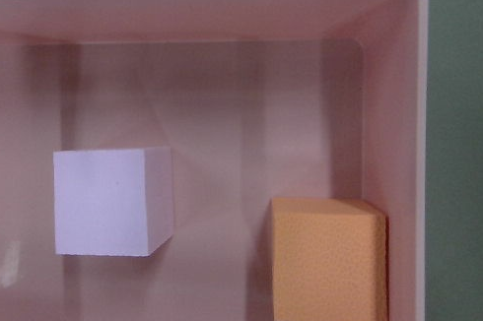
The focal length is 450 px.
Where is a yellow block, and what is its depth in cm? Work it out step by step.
Pixel: (328, 240)
Edge pixels: (273, 262), (385, 262)
Size in the image = 385 - 273 = 112 px
Physical size ≈ 6.2 cm
Depth = focal length · physical size / size in the image = 450 · 6.2 / 112 = 24.9 cm
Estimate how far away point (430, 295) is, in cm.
30.5
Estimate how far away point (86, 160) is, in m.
0.283
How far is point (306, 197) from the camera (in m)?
0.319
